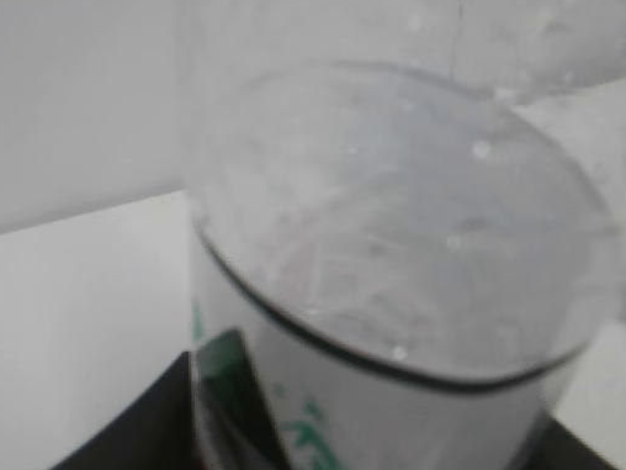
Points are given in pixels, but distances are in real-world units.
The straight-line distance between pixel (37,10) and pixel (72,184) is 106 millimetres.
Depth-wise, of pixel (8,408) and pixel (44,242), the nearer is pixel (8,408).
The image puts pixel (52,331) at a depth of 290 millimetres.
